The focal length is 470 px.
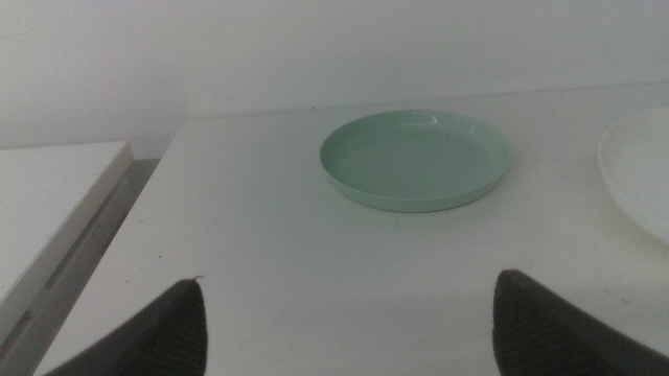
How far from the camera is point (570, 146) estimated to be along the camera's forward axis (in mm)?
483

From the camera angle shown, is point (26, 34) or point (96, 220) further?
point (26, 34)

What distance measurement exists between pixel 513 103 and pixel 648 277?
311mm

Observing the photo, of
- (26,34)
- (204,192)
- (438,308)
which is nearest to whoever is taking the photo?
(438,308)

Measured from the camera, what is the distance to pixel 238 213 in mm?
427

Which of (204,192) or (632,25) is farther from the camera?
(632,25)

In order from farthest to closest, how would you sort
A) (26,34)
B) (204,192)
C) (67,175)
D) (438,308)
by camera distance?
(26,34), (67,175), (204,192), (438,308)

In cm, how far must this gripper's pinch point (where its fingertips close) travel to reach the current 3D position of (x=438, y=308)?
21.0

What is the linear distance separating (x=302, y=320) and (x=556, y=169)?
28.5 centimetres

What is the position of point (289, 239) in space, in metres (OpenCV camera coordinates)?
(-0.042, 0.041, 0.389)

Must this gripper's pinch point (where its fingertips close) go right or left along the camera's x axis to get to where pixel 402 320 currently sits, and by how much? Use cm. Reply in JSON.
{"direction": "right", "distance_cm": 3.7}

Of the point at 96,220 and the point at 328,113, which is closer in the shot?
the point at 96,220

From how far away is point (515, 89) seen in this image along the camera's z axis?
61.7 cm

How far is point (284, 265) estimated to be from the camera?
1.186ft

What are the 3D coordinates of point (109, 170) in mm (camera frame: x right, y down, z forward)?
(-251, -22, 517)

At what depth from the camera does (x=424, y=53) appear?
0.589 meters

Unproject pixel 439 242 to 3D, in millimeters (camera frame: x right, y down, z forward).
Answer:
(78, 41, 369)

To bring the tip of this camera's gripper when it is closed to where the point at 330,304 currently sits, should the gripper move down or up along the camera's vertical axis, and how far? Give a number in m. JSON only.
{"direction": "down", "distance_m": 0.050}

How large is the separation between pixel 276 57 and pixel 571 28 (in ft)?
1.182

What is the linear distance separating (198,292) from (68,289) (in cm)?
37.1

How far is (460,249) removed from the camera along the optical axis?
36.1 cm

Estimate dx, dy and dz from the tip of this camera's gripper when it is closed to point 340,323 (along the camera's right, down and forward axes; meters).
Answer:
(-0.003, 0.058, 0.191)

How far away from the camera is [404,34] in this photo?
576 mm

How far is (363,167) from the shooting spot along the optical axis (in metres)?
0.478

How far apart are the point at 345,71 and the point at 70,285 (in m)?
0.384

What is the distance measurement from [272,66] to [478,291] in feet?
1.296

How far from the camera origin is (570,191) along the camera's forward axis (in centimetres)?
41.5
